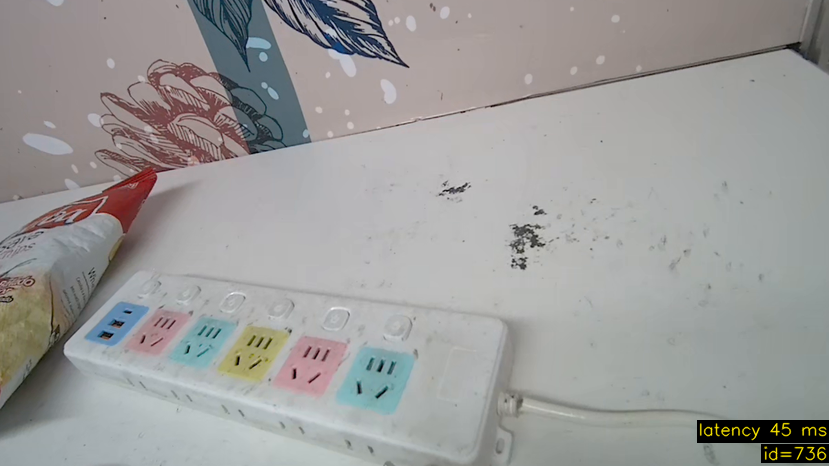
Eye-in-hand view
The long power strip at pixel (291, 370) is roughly 8 cm across.
